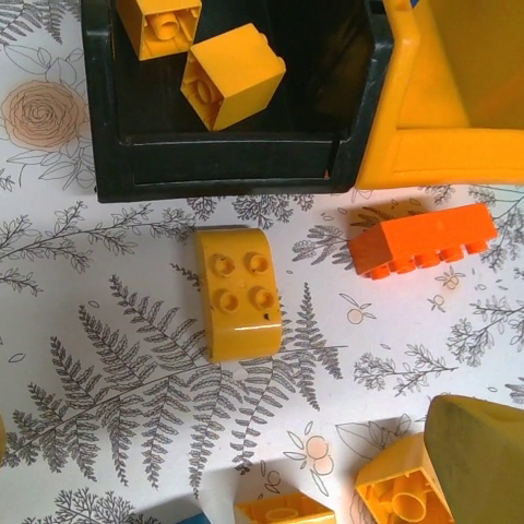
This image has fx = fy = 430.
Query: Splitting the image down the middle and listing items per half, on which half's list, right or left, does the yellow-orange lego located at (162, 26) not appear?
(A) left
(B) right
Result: B
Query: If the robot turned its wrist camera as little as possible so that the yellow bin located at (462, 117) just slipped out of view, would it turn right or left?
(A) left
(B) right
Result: A
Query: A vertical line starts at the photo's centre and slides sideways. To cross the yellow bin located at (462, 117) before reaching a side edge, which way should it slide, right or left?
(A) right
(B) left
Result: A
